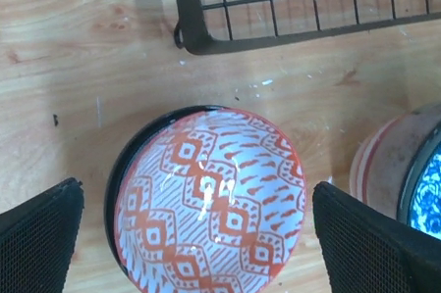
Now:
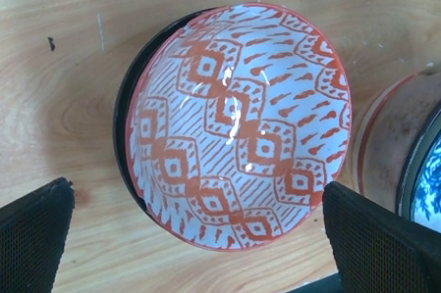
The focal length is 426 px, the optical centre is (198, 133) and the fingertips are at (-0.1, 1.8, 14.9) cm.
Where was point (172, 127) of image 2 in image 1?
[154, 201]
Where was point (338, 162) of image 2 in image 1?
[294, 238]
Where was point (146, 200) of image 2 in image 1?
[128, 267]
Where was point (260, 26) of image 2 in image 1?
[232, 124]
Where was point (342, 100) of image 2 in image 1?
[299, 186]
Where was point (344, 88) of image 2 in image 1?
[300, 177]
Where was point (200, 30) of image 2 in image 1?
[181, 126]
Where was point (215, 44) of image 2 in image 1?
[195, 134]
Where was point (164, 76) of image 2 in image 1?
[150, 159]
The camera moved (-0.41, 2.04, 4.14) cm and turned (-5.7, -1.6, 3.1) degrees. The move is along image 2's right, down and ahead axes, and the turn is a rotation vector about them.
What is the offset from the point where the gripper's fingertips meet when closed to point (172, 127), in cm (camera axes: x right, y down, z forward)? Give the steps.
In image 1: (154, 201)
Lens distortion: small
Without the rotation = (154, 201) rotated by (5.7, 1.6, -3.1) degrees = (169, 160)
Disparity in y = 160 − 127 = 33 px
Pixels from centre = 160 − 133 = 27 px
Depth = (focal length × move down − pixels from centre × move ahead) ÷ disparity = (426 × 2.04 − 27 × 4.14) ÷ 33 = (869.04 − 111.78) ÷ 33 = 757.26 ÷ 33 = 22.9 cm
Right of the camera = (x − centre x) × depth ÷ focal length = (172 − 198) × 22.9 ÷ 426 = -1.4 cm
Down from the camera = (y − centre y) × depth ÷ focal length = (127 − 133) × 22.9 ÷ 426 = -0.3 cm
Offset = (right, down, depth) − fingertips = (-1.4, -0.3, 22.9) − (-0.1, 1.8, 14.9) = (-1.3, -2.1, 8.0) cm
Between the fingers? no
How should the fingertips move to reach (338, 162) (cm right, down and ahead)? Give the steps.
In image 1: (294, 238)
Lens distortion: small
Without the rotation = (294, 238) rotated by (5.7, 1.6, -3.1) degrees = (309, 189)
Disparity in x = 309 − 338 = -29 px
Pixels from centre = 309 − 198 = 111 px
Depth = (focal length × move right − pixels from centre × move ahead) ÷ disparity = (426 × (-0.41) − 111 × 4.14) ÷ (-29) = (-174.66 − 459.54) ÷ (-29) = -634.2 ÷ (-29) = 21.9 cm
Right of the camera = (x − centre x) × depth ÷ focal length = (338 − 198) × 21.9 ÷ 426 = 7.2 cm
Down from the camera = (y − centre y) × depth ÷ focal length = (162 − 133) × 21.9 ÷ 426 = 1.5 cm
Offset = (right, down, depth) − fingertips = (7.2, 1.5, 21.9) − (-0.1, 1.8, 14.9) = (7.3, -0.3, 7.0) cm
Between the fingers? no
